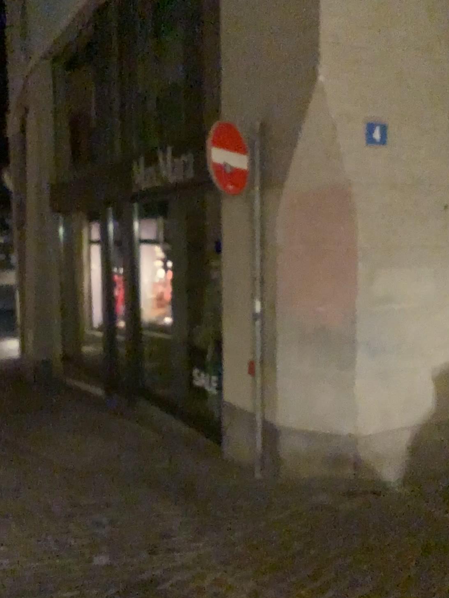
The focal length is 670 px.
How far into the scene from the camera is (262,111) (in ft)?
16.1

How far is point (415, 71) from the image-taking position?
4.73 metres

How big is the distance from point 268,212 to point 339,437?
5.58 feet

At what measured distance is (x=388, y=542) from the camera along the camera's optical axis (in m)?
3.89

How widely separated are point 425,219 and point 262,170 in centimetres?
124

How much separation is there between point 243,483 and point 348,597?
168 centimetres

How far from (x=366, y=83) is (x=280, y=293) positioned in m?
1.56

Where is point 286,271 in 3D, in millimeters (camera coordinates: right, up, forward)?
(453, 200, 4885)

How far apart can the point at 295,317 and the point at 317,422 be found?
2.53 feet

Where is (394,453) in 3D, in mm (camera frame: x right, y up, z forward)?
(1221, -1109, 4834)

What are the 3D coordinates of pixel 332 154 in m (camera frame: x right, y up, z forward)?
(0.73, 0.97, 4.52)

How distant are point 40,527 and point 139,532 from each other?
0.64m

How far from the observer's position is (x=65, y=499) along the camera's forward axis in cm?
462

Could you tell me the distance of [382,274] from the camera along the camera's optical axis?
189 inches

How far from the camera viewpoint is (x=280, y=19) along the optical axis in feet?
15.1

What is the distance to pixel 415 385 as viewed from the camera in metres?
4.95

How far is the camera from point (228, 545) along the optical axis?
12.4 feet

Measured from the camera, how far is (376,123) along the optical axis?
4648 mm
